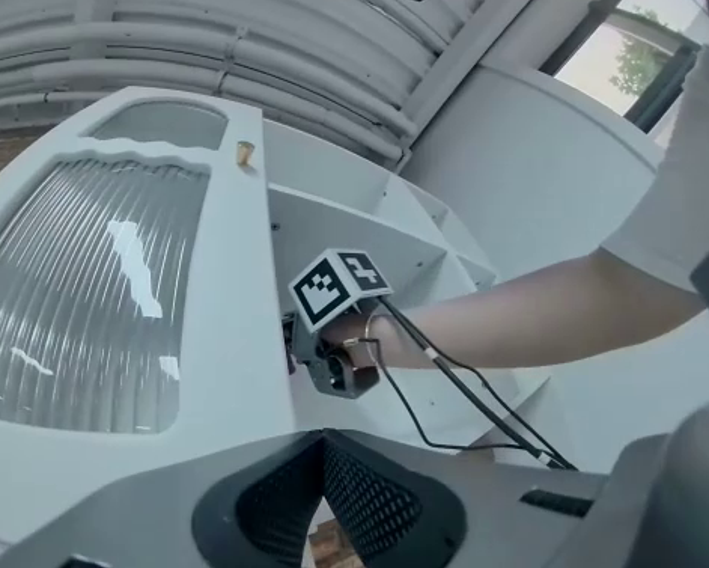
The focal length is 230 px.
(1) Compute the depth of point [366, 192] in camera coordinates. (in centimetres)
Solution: Roughly 67.4 cm
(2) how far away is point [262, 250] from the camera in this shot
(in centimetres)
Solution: Roughly 16.6 cm
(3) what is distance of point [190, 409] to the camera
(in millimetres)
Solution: Roughly 79 mm
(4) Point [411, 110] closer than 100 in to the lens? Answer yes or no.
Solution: Yes
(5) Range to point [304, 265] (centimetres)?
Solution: Roughly 39.4 cm
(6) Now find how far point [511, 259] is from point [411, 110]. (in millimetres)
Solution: Roughly 1108 mm
